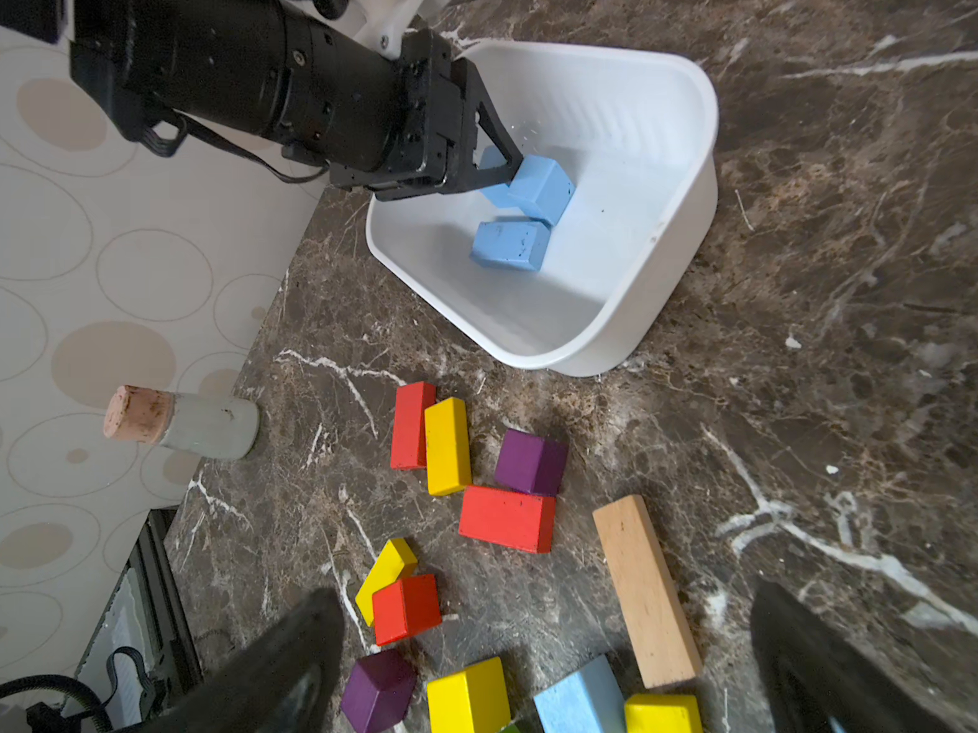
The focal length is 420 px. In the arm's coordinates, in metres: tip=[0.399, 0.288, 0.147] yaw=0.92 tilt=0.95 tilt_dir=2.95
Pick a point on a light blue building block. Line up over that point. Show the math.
Light blue building block: pixel (512, 241)
Where the gripper would land: (694, 571)
Error right in the picture: about -0.100 m
Error up in the picture: about 0.199 m
Picture right, in the arm's axes = (cos(yaw), sin(yaw)) = (cos(0.92), sin(0.92)) = (0.606, 0.796)
Picture up, in the arm's axes = (-sin(yaw), cos(yaw)) = (-0.796, 0.606)
Move = error right * picture right + error up * picture up = -0.100 * (0.606, 0.796) + 0.199 * (-0.796, 0.606) = (-0.219, 0.041) m
New position = tip + move = (0.399, 0.288) + (-0.219, 0.041) = (0.180, 0.329) m
Length of the move = sqrt((-0.219)^2 + 0.041^2) = 0.223 m
Lined up before the move (within 0.02 m)? 0.223 >= 0.02, so no
